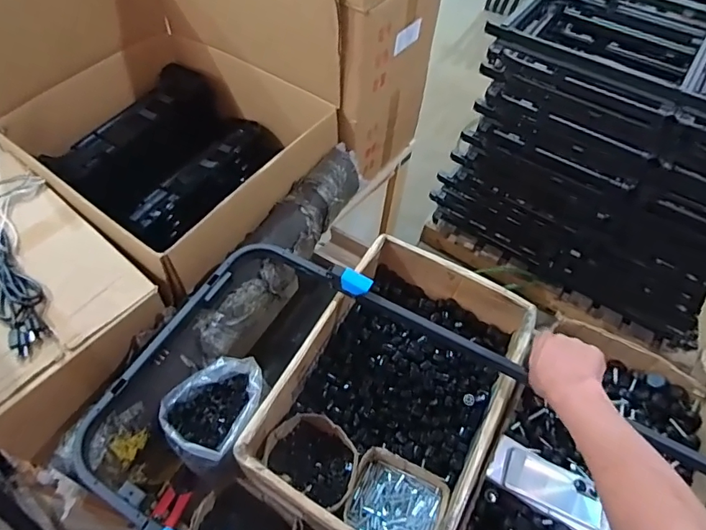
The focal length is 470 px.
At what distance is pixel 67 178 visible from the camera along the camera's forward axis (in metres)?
1.00

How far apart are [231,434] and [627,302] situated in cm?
166.3

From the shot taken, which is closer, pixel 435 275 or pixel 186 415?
pixel 186 415

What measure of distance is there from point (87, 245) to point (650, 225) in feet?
6.30

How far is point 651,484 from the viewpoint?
0.45 meters

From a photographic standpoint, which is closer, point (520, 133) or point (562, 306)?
point (520, 133)

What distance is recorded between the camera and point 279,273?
0.92m

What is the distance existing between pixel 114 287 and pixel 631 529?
790 millimetres

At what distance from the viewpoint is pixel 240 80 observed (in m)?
1.23

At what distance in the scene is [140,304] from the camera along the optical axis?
800 mm

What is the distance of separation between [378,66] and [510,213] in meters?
1.10

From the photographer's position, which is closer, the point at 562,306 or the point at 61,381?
the point at 61,381

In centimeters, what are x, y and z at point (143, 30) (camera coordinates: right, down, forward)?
(-53.9, -60.3, 117.8)

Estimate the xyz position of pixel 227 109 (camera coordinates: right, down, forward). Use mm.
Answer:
(-343, -425, 1264)

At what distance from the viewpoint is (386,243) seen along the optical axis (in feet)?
3.23

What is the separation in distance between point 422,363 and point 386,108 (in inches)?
24.87

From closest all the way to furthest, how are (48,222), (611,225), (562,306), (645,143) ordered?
(48,222)
(645,143)
(611,225)
(562,306)

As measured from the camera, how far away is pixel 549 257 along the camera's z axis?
1.71m

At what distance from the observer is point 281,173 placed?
99.4cm

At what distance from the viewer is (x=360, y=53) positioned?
0.95m

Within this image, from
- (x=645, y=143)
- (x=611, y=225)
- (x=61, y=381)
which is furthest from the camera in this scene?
(x=611, y=225)

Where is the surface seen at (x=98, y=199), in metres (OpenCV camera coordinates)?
(-0.568, -0.146, 1.024)

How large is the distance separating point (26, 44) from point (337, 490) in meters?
1.16
